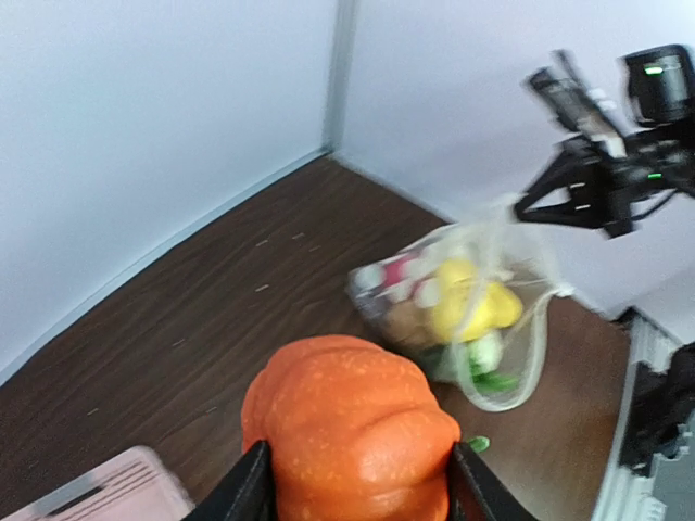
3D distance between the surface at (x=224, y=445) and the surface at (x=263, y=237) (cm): 32.3
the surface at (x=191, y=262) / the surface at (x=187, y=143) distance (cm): 17.6
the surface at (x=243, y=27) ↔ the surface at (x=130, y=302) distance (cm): 42.6
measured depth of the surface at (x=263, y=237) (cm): 56.2
